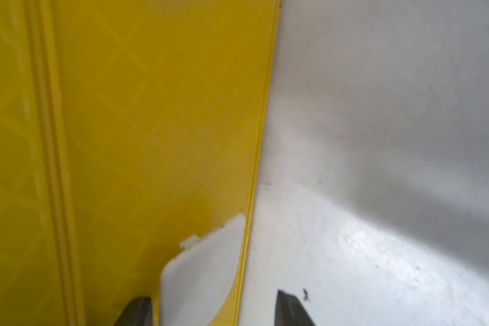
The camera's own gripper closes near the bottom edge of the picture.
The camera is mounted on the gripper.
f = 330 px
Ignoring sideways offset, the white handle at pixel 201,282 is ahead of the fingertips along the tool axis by 0.6 inches.
